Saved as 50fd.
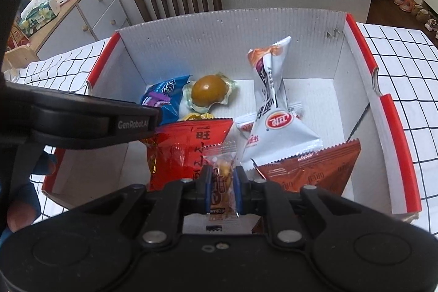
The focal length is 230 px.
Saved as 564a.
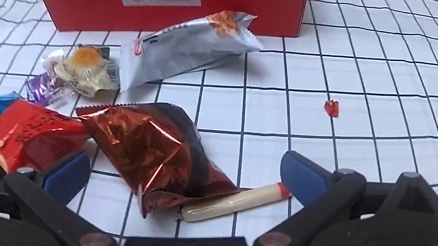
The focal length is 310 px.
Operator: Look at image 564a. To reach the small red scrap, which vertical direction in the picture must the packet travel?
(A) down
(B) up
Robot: (A) down
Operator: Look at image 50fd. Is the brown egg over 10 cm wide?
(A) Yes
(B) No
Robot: (B) No
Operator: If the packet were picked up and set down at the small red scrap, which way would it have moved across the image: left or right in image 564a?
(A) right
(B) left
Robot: (A) right
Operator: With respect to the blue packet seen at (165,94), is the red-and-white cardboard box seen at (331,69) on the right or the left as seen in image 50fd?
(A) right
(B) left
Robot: (A) right
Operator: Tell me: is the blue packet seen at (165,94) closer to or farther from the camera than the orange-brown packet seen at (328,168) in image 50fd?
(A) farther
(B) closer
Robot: (A) farther
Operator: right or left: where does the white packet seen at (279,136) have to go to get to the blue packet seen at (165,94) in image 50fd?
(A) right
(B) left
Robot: (B) left
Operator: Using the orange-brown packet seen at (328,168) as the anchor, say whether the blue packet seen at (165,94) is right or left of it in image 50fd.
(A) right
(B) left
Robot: (B) left
